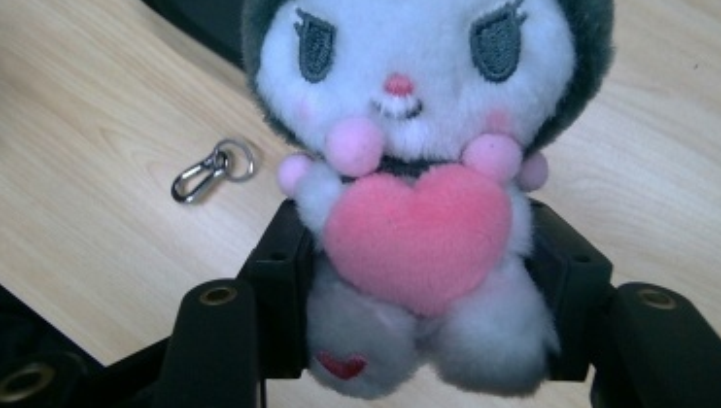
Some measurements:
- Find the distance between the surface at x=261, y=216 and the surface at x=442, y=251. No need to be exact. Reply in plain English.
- Around 24cm, point to point.
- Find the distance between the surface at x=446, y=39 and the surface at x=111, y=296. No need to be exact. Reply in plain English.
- Around 32cm, point to point.
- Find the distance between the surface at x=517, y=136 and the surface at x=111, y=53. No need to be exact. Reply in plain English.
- Around 34cm, point to point.
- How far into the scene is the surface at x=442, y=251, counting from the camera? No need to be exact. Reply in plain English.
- About 7cm.
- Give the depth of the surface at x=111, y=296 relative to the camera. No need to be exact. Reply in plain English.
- Its depth is about 31cm.
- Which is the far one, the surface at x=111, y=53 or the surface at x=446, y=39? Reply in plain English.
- The surface at x=111, y=53 is further away.
